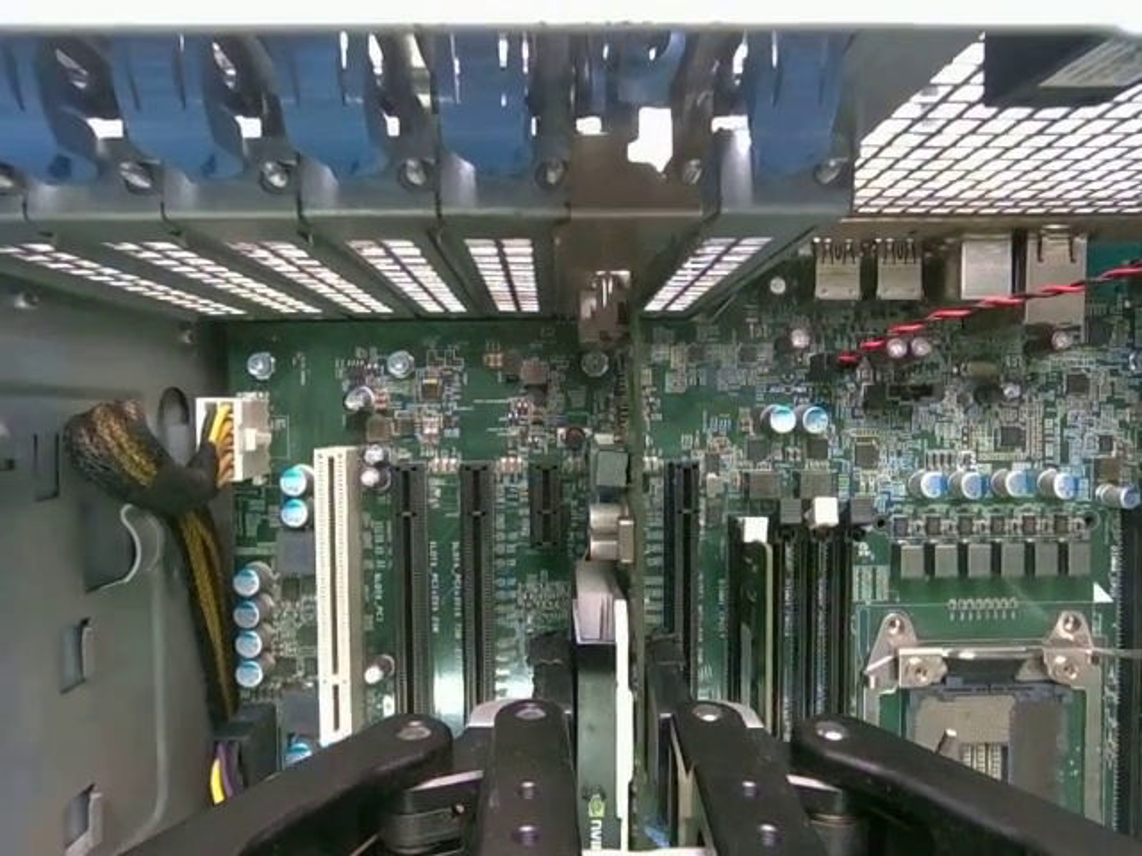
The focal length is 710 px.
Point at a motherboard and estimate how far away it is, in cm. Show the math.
Pixel: (882, 539)
Opposite edges: (237, 486), (1123, 551)
Span in the image = sqrt((1123 - 237)**2 + (551 - 486)**2) = 888 px
Physical span ~ 27.5 cm
Distance from the camera = focal length * physical span / span in the image = 710 * 27.5 / 888 = 22.0 cm
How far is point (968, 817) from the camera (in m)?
0.081
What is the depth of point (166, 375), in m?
0.189
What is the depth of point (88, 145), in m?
0.097
